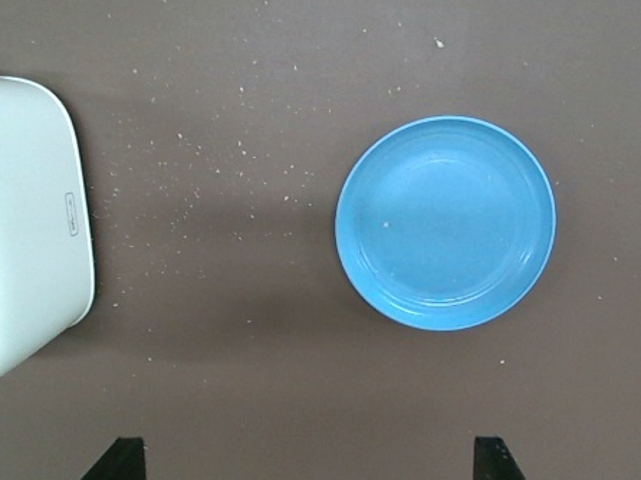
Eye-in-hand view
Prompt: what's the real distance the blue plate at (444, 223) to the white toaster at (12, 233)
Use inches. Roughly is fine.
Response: 14 in

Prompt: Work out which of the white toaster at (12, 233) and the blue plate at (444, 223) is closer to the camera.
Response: The white toaster is nearer the lens.

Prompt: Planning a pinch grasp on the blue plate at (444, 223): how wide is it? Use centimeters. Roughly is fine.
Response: Somewhere near 20 cm.

